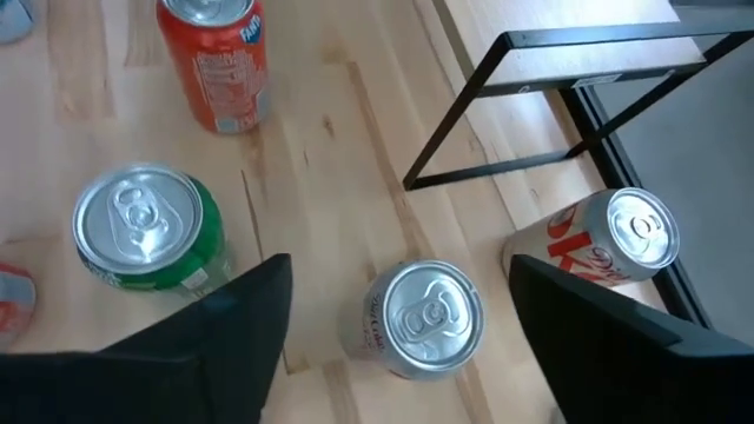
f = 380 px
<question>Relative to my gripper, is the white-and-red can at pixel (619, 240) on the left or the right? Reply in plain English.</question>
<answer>I'm going with right.</answer>
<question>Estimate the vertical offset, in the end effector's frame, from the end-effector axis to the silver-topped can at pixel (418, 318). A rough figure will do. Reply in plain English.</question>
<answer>Shift 0.06m down.</answer>
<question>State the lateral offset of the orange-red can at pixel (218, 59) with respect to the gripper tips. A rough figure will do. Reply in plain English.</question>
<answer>About 0.11m left.</answer>
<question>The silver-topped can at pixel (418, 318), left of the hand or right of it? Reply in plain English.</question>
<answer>For the silver-topped can at pixel (418, 318), it's right.</answer>
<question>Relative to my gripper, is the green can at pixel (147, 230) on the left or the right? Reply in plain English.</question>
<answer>Left, as far as I can tell.</answer>
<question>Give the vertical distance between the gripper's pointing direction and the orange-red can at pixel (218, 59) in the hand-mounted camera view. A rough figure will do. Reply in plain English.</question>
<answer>0.06m up.</answer>
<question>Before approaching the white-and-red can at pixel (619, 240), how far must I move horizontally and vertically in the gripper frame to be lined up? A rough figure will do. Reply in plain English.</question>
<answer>The gripper should go 0.14m right and 0.05m down.</answer>
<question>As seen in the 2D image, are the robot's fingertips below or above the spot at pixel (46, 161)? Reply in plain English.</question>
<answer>The robot's fingertips appear below the spot at pixel (46, 161) in the 2D image.</answer>
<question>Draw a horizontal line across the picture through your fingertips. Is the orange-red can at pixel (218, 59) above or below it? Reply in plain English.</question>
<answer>The orange-red can at pixel (218, 59) appears above the fingertips in the picture.</answer>
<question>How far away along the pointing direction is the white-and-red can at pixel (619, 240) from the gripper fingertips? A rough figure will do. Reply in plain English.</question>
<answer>Something like 0.12m.</answer>
